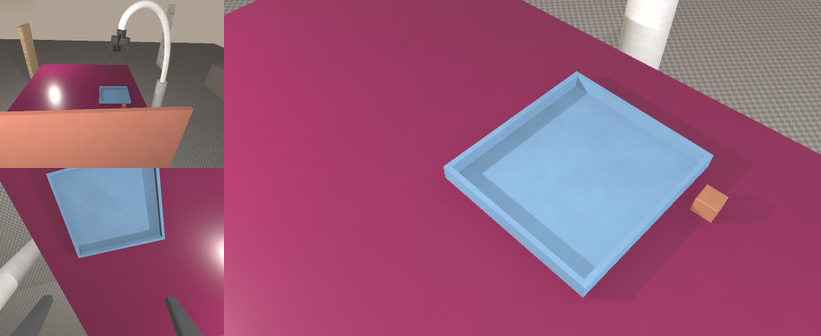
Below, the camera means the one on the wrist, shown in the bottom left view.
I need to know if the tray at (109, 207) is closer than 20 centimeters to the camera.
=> no
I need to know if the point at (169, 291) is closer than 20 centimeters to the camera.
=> no
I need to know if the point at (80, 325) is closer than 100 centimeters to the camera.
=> no
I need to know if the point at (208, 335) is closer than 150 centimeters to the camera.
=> yes
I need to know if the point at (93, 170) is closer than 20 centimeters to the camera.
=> no
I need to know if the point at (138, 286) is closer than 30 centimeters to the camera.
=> no
